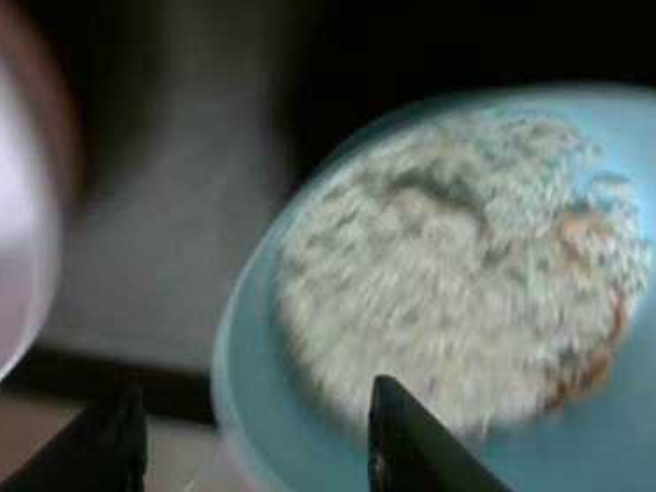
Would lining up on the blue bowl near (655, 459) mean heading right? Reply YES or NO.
YES
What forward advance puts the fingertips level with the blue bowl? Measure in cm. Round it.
around 2 cm
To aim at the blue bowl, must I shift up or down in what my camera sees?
down
